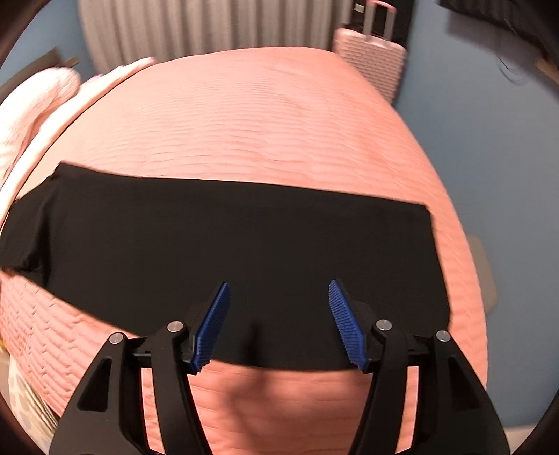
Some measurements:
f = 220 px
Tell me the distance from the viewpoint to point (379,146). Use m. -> About 0.353 m
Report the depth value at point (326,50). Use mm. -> About 1126 mm
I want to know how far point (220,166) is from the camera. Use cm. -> About 30.4 cm
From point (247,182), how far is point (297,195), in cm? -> About 7.1 cm
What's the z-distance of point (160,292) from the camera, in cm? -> About 19.6 cm
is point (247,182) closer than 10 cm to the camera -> Nope
